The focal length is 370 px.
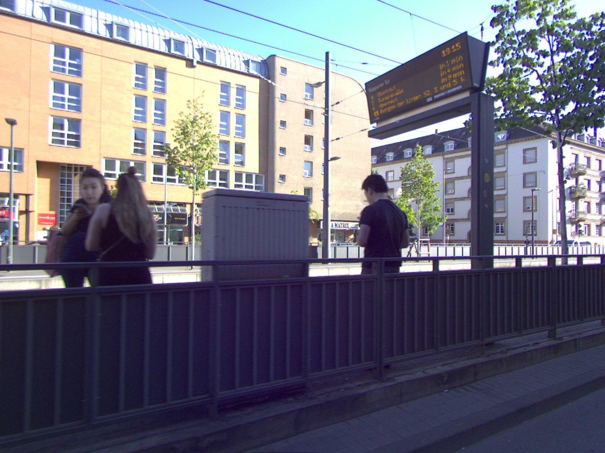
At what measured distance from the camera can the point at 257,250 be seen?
2.59 metres

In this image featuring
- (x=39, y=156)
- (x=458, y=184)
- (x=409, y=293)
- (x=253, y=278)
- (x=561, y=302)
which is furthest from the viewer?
(x=458, y=184)

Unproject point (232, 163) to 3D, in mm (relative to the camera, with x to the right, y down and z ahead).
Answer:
(-6893, -5951, 36186)

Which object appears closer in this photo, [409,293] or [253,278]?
[253,278]

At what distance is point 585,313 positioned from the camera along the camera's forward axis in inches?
205

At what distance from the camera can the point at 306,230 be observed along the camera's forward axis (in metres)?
2.79

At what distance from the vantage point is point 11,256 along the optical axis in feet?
37.1

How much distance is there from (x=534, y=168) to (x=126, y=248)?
59.6 metres

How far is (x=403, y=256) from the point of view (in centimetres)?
332

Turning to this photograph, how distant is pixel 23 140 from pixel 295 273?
107 ft

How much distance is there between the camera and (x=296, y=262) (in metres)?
2.72

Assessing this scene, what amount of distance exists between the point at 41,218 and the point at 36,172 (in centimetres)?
351

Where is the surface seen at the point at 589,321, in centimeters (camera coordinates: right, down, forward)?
(397, 126, 539)

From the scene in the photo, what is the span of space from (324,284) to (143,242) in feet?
4.47

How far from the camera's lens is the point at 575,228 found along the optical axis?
47.5m

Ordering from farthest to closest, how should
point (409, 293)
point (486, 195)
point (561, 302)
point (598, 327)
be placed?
point (598, 327) > point (561, 302) > point (486, 195) > point (409, 293)

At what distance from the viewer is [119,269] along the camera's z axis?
7.20 ft

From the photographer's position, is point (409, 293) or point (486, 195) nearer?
point (409, 293)

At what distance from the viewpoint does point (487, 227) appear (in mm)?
4218

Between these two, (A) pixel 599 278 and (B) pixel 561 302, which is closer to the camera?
(B) pixel 561 302

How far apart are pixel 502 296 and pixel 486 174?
4.23 ft

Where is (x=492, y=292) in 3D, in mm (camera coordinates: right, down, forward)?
(1995, 676, 4050)

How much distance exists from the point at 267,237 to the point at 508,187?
59584 mm
